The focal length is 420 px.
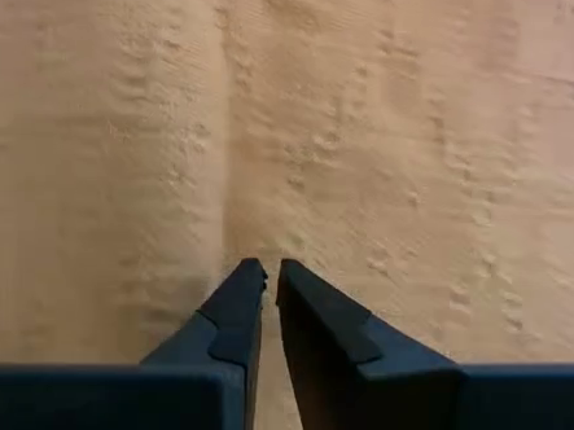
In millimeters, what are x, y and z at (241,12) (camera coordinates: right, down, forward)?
(-15, -64, 132)

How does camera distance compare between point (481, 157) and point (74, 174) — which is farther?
point (481, 157)

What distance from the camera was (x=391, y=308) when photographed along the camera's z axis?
13.3 centimetres

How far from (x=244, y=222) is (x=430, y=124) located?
0.073 metres

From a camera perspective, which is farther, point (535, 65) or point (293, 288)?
point (535, 65)

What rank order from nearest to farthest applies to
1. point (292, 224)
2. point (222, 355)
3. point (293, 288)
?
1. point (222, 355)
2. point (293, 288)
3. point (292, 224)

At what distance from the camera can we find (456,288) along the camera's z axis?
0.463 feet

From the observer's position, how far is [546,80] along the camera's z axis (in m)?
0.162

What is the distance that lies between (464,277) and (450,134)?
48mm

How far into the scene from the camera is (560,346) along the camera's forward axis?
0.492 ft

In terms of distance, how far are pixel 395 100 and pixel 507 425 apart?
0.394 ft

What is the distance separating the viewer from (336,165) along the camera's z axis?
0.431ft

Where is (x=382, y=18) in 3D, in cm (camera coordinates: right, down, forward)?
(3.2, -6.7, 14.6)

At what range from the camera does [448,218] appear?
0.143 metres

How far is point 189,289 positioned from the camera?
110 millimetres

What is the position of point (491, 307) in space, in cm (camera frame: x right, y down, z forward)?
(6.6, 3.0, 14.4)

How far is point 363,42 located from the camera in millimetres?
142

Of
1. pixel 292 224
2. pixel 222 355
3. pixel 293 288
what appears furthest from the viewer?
pixel 292 224

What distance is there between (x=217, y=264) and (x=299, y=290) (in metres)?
0.036

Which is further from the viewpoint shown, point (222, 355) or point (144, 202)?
point (144, 202)

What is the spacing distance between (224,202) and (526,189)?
0.106 m

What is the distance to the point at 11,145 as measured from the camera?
0.099m

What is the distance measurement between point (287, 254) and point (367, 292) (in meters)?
0.028
